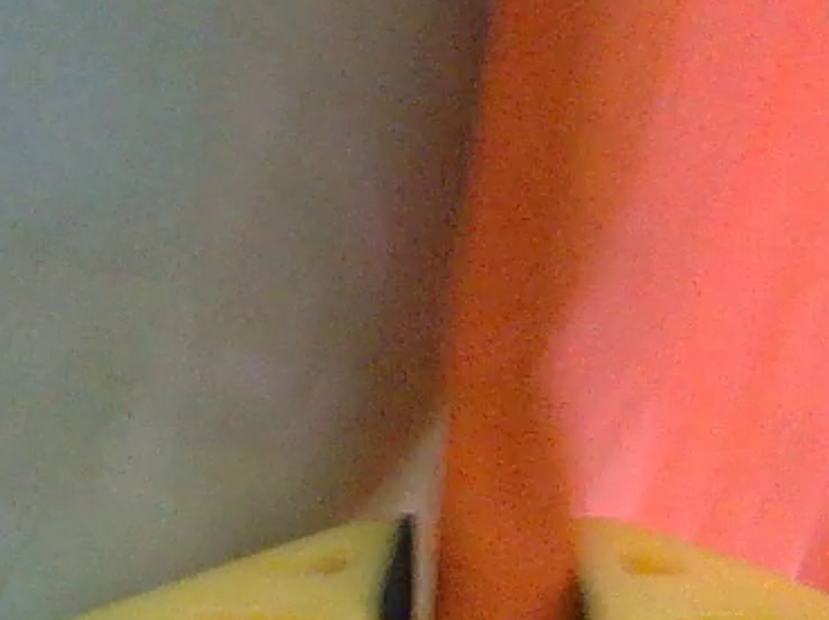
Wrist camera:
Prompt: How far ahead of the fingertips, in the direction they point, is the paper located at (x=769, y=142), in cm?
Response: about 6.4 centimetres

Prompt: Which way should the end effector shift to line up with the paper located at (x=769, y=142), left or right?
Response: right

